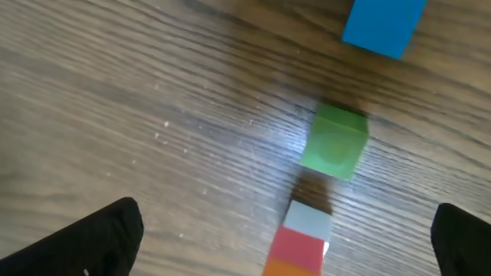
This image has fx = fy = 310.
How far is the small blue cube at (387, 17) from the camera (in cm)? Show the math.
Real size: about 2.5 cm
Opposite edges: (354, 6), (414, 27)
Apparent size = sqrt((414 - 354)^2 + (27 - 6)^2) = 64 px
Distance from the camera = focal length * real size / apparent size = 310 * 2.5 / 64 = 12.1 cm
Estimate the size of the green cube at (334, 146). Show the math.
Real size: about 3.3 cm
Opposite edges: (325, 173), (347, 111)
Apparent size = sqrt((347 - 325)^2 + (173 - 111)^2) = 66 px
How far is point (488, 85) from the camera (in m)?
0.14
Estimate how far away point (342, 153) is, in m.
0.14
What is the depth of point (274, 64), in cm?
16.0
